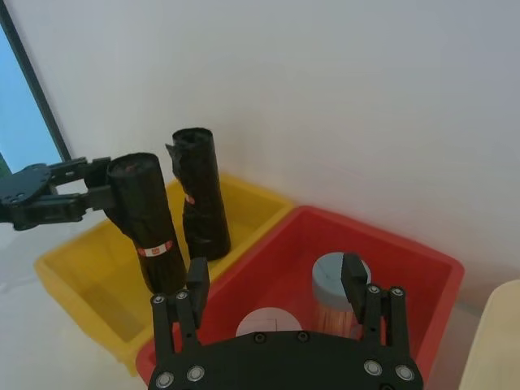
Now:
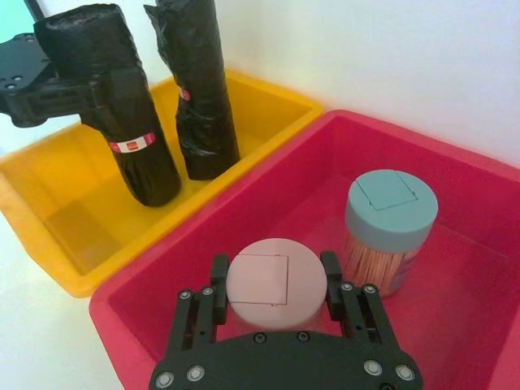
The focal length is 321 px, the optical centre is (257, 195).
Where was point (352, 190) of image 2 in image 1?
[314, 268]
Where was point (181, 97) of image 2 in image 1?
[187, 202]
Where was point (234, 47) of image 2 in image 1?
[223, 157]
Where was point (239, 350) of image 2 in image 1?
on the gripper
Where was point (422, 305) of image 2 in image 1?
hidden
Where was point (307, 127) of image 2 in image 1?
[282, 220]
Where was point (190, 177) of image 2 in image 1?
[191, 259]
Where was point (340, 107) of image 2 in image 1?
[305, 203]
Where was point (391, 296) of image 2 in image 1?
hidden
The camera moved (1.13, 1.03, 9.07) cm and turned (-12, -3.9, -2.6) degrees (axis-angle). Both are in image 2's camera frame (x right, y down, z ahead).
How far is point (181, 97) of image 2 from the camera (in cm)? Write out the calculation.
Same point in image 1: (187, 202)
Lens distortion: small
Without the rotation = (187, 202) rotated by (12, 3.9, 2.6) degrees = (210, 132)
Parallax in y = 132 − 97 = 35 px
Pixels from centre = 132 − 195 = -63 px
Depth = (focal length × move down − pixels from centre × move ahead) / parallax = (321 × 1.03 − (-63) × 9.07) / 35 = (330.63 − (-571.41)) / 35 = 902.04 / 35 = 25.8 cm
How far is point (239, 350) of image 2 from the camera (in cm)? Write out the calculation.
Same point in image 1: it moves with the camera, so can't triangulate
Depth by eye ≈ 10.1 cm
